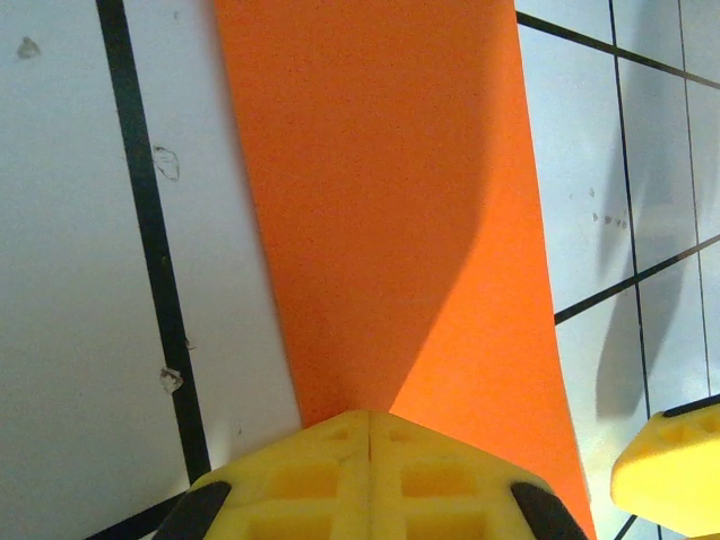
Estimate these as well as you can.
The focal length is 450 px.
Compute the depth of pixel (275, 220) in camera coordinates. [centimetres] I'd estimate 8.5 cm.
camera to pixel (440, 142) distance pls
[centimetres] Close to 11.6 cm.
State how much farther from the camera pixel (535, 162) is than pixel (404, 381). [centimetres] The gap is 4.1 cm.
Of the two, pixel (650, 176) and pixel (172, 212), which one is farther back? Pixel (650, 176), by depth.
